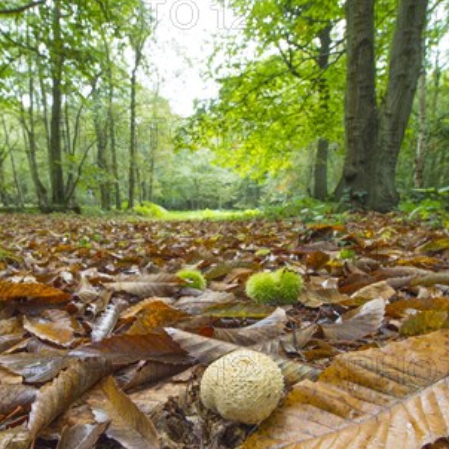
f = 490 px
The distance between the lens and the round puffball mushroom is eleven inches.
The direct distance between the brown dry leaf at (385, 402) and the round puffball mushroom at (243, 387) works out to three inches.
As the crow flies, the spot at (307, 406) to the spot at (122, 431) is four inches.
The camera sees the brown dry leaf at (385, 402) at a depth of eleven inches.
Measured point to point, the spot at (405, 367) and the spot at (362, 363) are one inch apart.
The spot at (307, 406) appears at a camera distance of eleven inches.
